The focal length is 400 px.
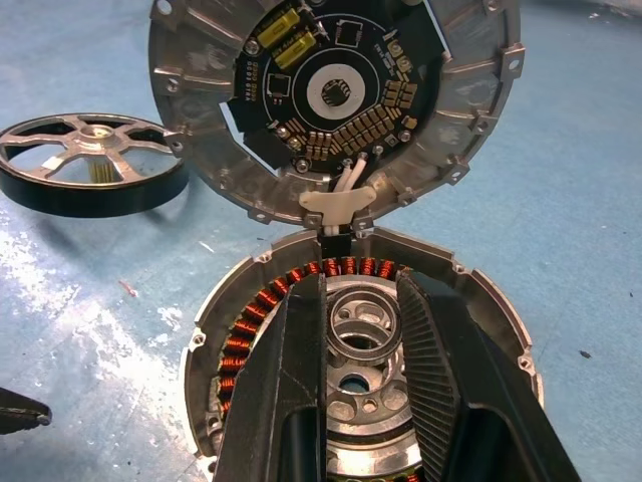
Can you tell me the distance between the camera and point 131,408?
13.4cm

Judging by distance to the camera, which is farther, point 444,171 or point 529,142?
point 529,142

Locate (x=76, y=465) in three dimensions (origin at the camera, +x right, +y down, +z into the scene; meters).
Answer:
(-0.075, 0.070, 0.123)

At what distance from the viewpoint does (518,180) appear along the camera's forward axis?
20.4 centimetres

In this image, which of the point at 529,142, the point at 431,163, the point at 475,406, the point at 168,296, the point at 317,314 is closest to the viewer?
the point at 475,406

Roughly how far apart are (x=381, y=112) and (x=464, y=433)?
0.084 m

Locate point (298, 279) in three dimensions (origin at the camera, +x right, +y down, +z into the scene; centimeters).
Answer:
(-0.6, 1.3, 13.6)

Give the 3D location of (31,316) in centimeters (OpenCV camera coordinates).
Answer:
(-11.6, 3.0, 16.1)

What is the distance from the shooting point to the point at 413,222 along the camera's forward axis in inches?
7.46

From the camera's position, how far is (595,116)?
0.236m

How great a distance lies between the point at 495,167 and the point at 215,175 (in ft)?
0.523

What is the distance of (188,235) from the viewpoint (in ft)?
0.611

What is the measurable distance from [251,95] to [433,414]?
89 millimetres

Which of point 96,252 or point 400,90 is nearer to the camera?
point 400,90

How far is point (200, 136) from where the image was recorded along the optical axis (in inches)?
4.32

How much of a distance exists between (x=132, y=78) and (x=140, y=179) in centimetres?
16.6

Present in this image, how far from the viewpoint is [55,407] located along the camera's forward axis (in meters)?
0.136

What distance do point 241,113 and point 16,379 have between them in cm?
12.7

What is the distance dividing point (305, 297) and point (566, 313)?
0.118m

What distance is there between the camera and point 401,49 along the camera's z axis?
10.1 cm

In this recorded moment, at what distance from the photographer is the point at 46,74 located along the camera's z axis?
31.9 centimetres

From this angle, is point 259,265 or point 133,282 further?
point 133,282

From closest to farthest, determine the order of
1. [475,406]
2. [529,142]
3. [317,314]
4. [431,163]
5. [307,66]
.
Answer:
[475,406] → [317,314] → [307,66] → [431,163] → [529,142]
